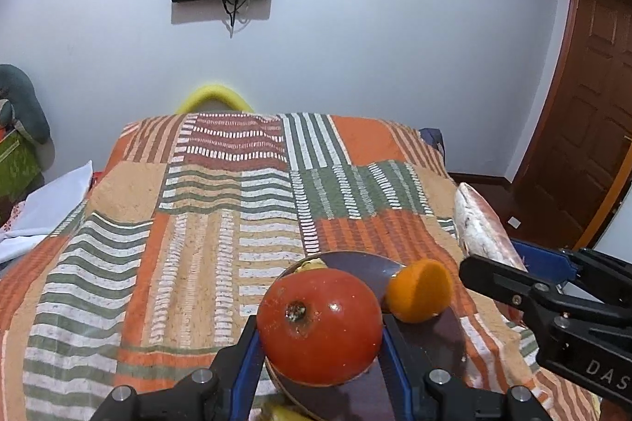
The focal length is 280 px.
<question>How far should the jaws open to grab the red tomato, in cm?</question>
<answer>4.5 cm.</answer>
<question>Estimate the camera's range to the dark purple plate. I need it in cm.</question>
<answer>19.9 cm.</answer>
